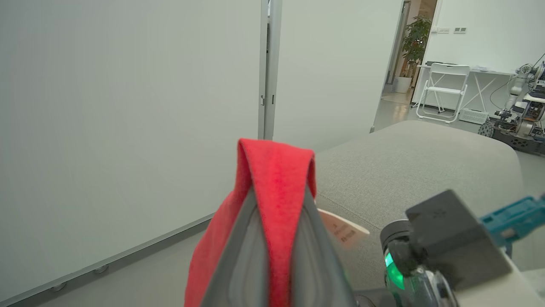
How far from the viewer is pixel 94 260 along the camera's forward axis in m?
0.554

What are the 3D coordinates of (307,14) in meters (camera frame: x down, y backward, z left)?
(-0.467, -0.719, -0.114)

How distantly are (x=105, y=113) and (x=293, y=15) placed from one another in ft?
2.032

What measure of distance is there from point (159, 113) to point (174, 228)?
0.404 meters

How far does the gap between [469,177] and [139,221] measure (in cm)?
95.8

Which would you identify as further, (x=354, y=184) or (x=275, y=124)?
(x=275, y=124)

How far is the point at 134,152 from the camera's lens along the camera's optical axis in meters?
0.563

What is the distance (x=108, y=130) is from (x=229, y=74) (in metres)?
0.353

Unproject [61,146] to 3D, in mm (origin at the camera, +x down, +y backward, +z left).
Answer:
(-5, -449, 481)

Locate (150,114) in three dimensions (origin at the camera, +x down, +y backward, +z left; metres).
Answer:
(-0.089, -0.549, 0.329)

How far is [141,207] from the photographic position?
620mm

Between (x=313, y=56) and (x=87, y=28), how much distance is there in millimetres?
688

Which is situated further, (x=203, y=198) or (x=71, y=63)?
(x=203, y=198)

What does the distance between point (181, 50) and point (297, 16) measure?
0.410m

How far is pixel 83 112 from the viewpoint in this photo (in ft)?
1.475

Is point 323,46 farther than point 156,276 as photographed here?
Yes

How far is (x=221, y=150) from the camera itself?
0.739 m

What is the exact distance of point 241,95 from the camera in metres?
0.700

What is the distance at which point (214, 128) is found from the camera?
0.693 m

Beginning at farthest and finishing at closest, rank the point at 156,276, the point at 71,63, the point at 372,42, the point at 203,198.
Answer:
the point at 372,42
the point at 203,198
the point at 156,276
the point at 71,63

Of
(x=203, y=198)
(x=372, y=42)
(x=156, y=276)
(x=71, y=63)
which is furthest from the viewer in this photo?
(x=372, y=42)

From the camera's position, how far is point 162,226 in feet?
2.232

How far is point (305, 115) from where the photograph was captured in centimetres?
93.3
